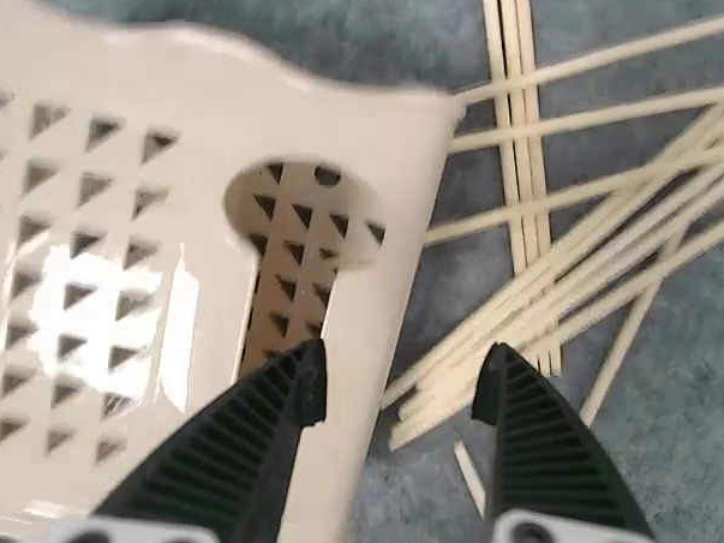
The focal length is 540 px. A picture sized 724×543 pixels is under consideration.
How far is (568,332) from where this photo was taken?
254 mm

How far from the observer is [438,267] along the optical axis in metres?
0.258

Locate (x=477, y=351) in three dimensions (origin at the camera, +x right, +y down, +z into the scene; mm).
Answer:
(54, 37, 254)

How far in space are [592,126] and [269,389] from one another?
20.2 centimetres

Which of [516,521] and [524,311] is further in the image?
[524,311]

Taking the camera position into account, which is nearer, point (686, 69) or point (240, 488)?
point (240, 488)

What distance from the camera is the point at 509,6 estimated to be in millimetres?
238

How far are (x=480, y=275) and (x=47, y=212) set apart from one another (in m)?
0.179

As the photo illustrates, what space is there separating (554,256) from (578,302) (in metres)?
0.024

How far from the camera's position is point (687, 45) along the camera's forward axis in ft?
0.797

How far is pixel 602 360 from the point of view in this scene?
25.9 centimetres

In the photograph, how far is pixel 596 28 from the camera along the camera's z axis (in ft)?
0.794

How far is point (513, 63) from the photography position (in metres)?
0.241

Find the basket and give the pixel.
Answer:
[153,225]

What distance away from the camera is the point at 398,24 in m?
0.244

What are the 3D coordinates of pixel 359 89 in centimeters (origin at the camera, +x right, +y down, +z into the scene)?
(-0.1, -8.2, 24.5)

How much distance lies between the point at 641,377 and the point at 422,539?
0.431 ft
